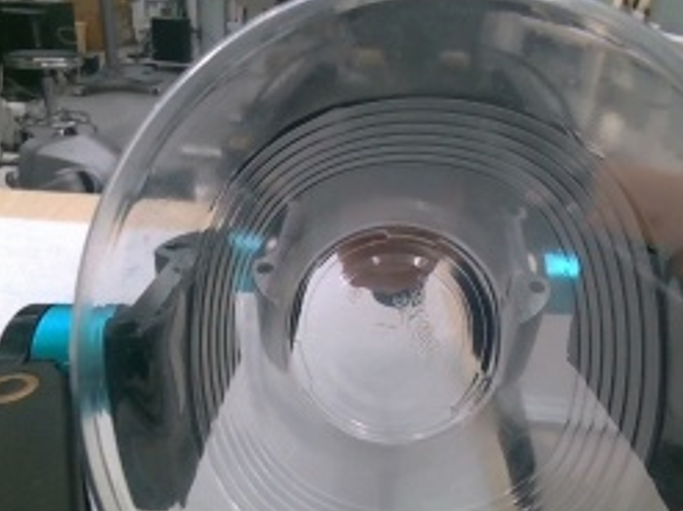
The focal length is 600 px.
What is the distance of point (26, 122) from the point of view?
2.869 m

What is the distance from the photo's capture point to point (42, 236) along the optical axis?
479 millimetres

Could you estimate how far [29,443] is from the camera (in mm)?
61

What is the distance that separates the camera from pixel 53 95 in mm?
2935

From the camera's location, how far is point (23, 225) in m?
0.494

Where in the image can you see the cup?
(388, 335)

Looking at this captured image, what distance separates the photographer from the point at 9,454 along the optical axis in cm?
6.0

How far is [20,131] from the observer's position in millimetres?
2774
